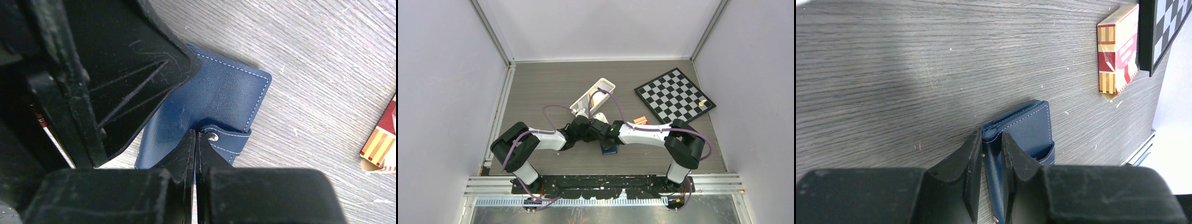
Q1. Relative to the hand, does the red-orange banded pack at (1118, 49) fall on the left or right?
A1. right

Q2. What's the range from the camera to the red-orange banded pack at (1118, 49)? [mm] Digits only.
A2. 233

